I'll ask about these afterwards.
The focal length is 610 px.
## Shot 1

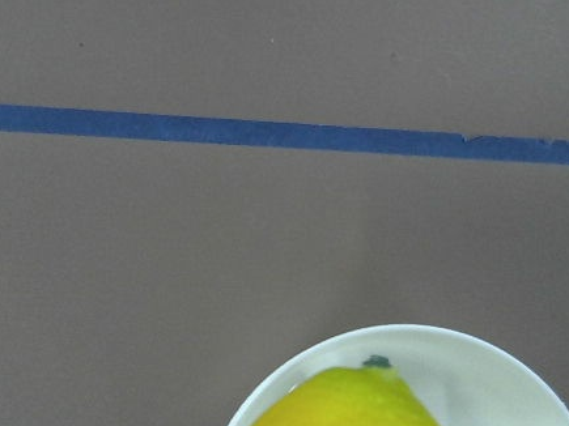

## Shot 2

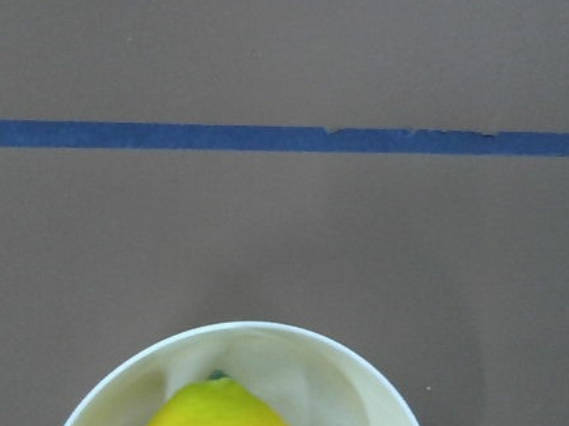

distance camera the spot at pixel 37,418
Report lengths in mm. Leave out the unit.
220
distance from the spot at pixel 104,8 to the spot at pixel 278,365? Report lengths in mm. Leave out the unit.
148
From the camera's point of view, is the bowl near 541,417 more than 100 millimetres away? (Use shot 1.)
Yes
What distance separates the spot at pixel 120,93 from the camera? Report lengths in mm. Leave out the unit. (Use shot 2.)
229
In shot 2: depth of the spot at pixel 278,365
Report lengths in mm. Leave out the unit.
215
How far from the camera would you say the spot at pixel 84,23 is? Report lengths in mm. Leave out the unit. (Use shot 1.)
228
